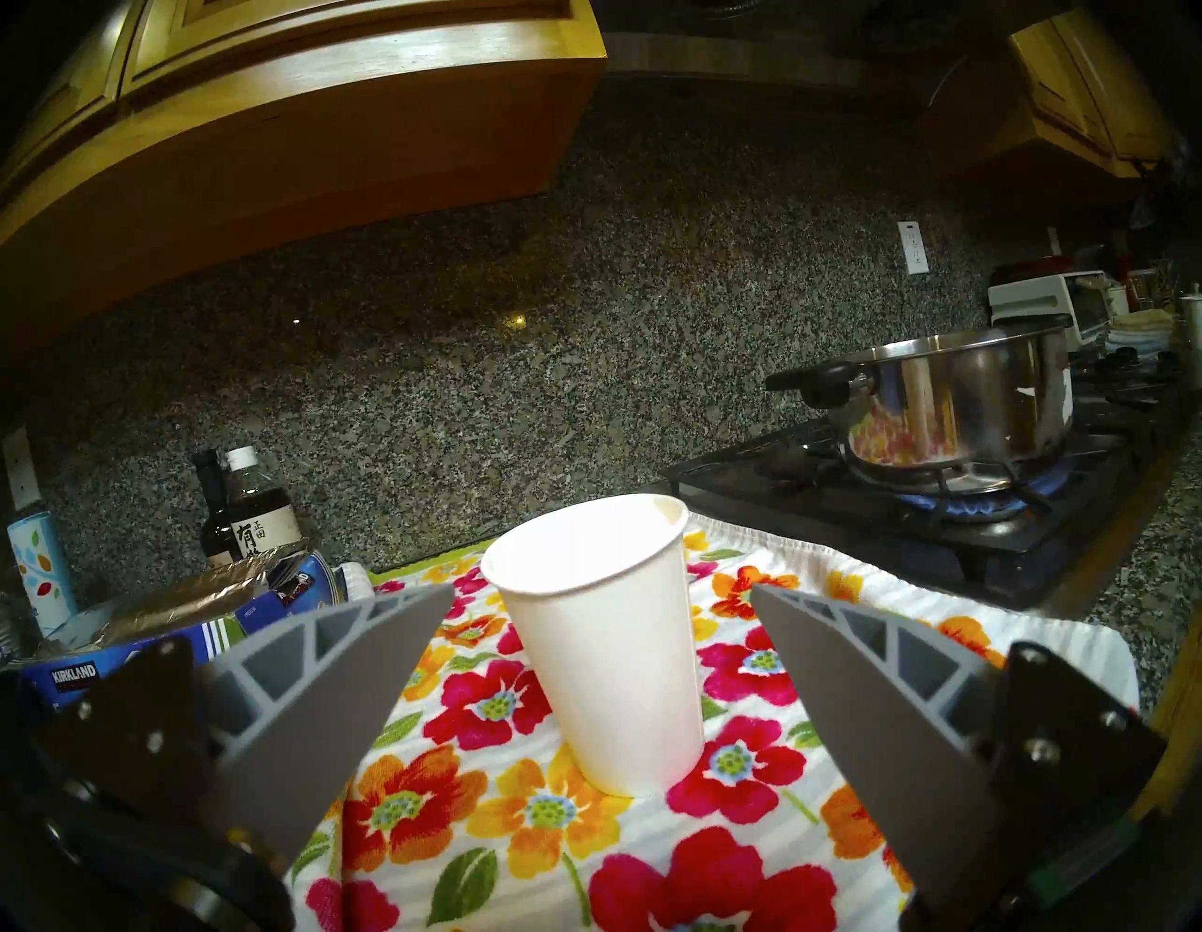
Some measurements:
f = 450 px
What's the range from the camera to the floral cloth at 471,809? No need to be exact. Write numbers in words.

Seven inches.

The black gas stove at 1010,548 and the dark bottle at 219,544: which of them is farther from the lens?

The dark bottle.

